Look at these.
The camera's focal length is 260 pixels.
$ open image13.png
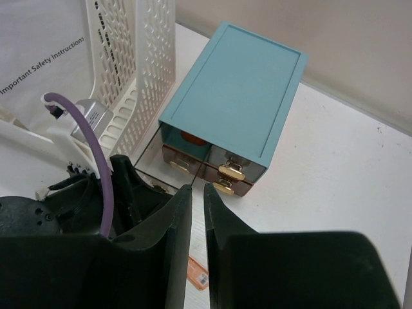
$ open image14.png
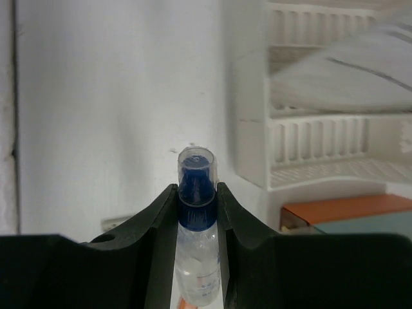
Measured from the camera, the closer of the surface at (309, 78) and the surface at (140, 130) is the surface at (309, 78).
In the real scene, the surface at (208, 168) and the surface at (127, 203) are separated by 24.8 centimetres, point to point.
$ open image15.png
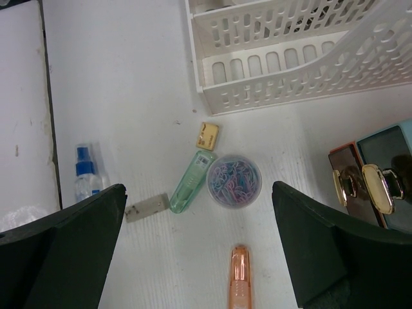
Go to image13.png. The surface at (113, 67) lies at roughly 44.7 centimetres from the camera.
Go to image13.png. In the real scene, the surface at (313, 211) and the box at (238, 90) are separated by 26.4 centimetres, point to point.
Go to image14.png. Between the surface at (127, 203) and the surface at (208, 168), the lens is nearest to the surface at (208, 168).
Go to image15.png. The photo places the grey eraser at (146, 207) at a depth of 32.1 centimetres.
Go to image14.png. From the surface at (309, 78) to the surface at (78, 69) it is 25.9 centimetres.
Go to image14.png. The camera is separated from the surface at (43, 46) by 28.4 centimetres.
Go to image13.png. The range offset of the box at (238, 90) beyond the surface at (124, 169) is 13.1 centimetres.
